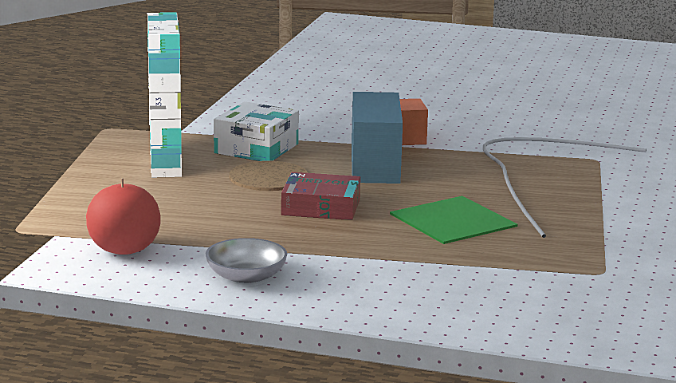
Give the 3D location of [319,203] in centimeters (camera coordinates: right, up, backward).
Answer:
(-2.1, -1.3, -182.1)

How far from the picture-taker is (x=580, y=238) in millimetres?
1785

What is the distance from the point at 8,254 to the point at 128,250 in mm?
1985

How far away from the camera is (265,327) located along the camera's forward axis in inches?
61.94

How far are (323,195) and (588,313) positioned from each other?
362 mm

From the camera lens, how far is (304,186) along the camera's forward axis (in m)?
1.841

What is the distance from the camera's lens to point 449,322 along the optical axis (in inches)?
62.00

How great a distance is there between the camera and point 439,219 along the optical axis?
1.825 m

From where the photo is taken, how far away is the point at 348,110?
220.9 centimetres

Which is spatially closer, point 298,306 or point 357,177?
point 298,306

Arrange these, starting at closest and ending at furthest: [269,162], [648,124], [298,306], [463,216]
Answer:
[298,306] → [463,216] → [269,162] → [648,124]

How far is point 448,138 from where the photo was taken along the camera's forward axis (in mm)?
2105

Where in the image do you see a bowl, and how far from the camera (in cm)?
(246, 258), 169.7 cm

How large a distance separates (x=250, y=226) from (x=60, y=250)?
0.215 m

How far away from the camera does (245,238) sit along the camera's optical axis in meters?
1.703

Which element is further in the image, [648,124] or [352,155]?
[648,124]

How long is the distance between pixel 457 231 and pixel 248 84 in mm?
621

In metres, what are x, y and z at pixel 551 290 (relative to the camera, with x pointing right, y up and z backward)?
(0.220, -0.102, -1.654)
